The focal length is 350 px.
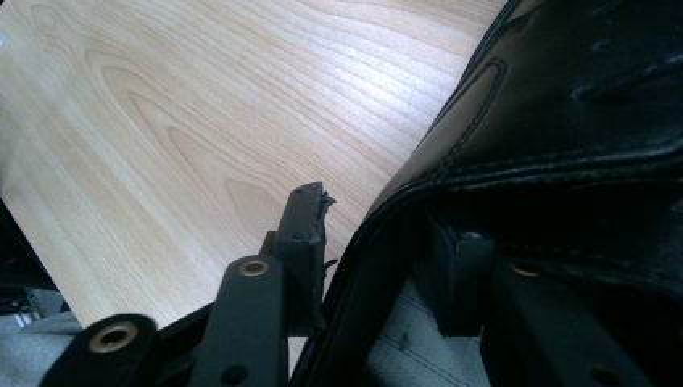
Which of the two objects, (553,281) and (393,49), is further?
(393,49)

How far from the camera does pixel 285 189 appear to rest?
182mm

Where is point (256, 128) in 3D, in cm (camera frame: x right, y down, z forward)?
(-4.7, -3.6, 19.6)

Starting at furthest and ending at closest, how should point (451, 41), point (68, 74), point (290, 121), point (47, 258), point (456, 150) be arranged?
point (68, 74), point (47, 258), point (290, 121), point (451, 41), point (456, 150)

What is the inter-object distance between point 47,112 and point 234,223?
0.20m

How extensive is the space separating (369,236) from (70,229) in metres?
0.24

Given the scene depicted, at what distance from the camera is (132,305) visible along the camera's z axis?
201 mm

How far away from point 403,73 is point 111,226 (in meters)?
0.20

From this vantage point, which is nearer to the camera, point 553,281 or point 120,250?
point 553,281

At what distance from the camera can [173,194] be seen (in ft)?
0.68

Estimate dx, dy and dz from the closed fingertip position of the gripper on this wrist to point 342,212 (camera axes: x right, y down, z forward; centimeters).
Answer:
(-0.8, 0.3, 5.7)

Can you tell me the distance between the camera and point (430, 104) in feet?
0.54

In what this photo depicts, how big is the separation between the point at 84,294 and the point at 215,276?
0.10 m

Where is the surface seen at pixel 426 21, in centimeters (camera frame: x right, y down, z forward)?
(4.3, -8.6, 17.4)

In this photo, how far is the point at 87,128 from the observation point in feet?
0.80

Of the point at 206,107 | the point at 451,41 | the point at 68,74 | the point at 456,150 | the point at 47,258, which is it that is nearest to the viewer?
the point at 456,150

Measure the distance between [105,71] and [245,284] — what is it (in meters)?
0.26

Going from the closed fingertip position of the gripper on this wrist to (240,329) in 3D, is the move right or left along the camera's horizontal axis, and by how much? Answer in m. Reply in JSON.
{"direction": "left", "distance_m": 0.025}

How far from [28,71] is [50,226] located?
5.54 inches

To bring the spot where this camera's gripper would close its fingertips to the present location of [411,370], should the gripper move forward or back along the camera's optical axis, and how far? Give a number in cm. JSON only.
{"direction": "forward", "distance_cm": 2.7}

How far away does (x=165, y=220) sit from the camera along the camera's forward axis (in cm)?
20.5

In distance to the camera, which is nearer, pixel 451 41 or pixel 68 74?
pixel 451 41

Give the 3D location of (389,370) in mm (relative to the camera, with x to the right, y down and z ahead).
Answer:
(20, 72, 143)

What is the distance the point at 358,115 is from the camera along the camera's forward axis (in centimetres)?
17.7

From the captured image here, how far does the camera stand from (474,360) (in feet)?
0.39

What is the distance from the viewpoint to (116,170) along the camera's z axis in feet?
0.74

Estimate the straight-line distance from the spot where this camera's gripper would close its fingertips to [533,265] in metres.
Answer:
0.05
